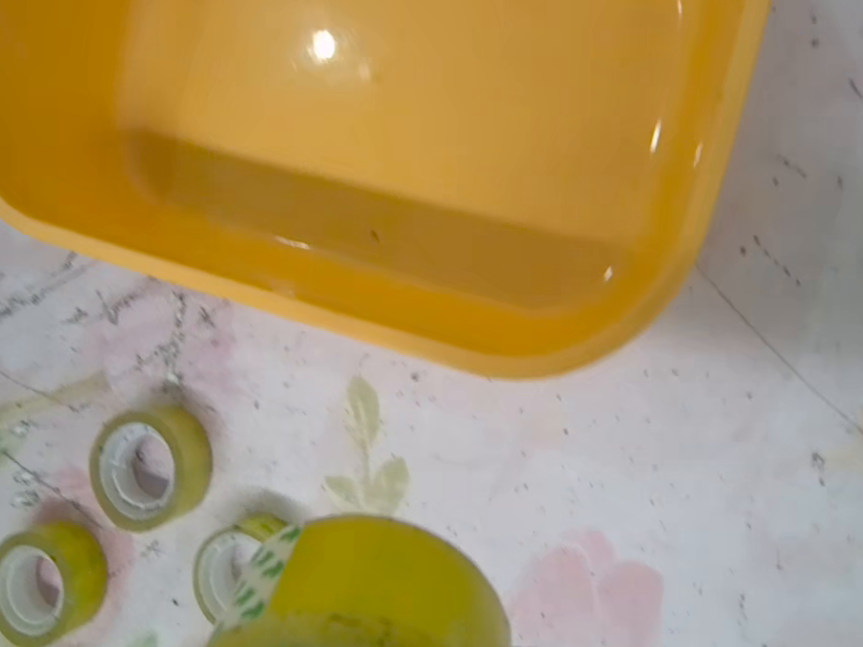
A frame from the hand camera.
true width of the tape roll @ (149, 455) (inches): 2.0
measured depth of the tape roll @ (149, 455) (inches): 10.5
